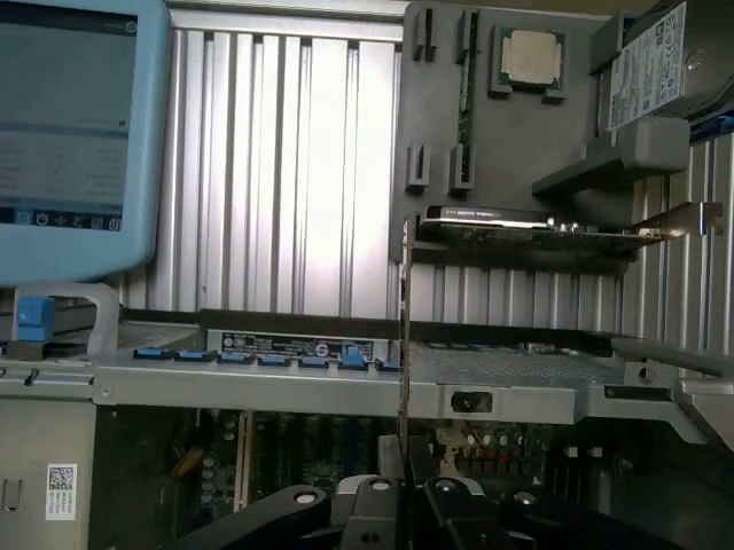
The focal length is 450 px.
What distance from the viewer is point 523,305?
0.388 meters

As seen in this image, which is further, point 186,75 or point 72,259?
point 186,75

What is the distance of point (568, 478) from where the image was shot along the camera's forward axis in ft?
1.206

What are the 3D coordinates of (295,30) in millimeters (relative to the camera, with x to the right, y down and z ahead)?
(-59, -210, 375)

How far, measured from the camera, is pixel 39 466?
0.202m

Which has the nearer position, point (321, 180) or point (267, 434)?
point (267, 434)

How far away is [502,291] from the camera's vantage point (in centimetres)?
38.7

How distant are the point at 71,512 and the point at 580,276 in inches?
15.32

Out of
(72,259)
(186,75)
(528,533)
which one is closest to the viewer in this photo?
(528,533)

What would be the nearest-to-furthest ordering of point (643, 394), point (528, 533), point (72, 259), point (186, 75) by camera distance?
point (528, 533) < point (643, 394) < point (72, 259) < point (186, 75)

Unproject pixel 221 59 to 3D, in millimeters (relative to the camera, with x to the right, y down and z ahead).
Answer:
(-120, -184, 372)

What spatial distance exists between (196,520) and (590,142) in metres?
0.443

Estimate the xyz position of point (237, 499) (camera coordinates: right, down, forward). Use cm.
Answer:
(-9.7, 16.6, 34.0)

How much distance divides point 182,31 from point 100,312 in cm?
26.3

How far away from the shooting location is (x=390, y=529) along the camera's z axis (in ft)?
0.270

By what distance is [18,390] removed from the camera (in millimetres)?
198

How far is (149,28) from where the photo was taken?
33.4cm

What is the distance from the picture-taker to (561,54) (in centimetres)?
37.0

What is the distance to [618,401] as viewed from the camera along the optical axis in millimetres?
232

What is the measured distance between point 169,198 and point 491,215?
25.4 cm

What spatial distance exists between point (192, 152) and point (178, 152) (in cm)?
1.1

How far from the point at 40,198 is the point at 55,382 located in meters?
0.196
